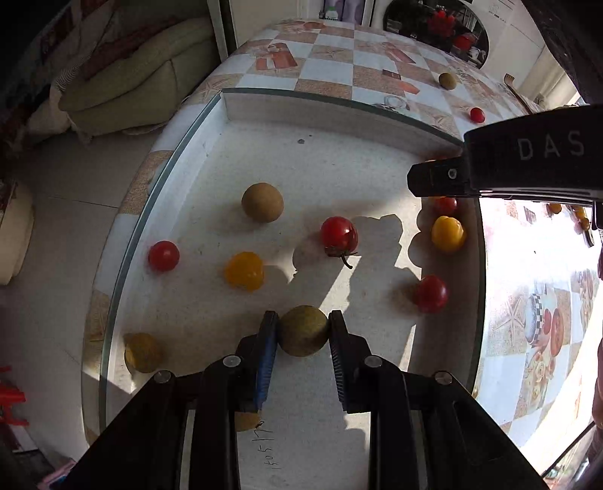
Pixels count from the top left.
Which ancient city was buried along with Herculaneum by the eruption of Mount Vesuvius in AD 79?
Pompeii

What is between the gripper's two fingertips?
A round brown fruit

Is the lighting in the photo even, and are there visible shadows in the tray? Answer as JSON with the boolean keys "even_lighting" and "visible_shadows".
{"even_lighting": false, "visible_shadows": true}

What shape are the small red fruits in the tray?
Round

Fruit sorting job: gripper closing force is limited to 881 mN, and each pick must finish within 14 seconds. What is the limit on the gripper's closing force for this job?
881 mN

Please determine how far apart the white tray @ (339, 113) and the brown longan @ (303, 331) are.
0.159 m.

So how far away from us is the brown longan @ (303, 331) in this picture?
0.106 m.

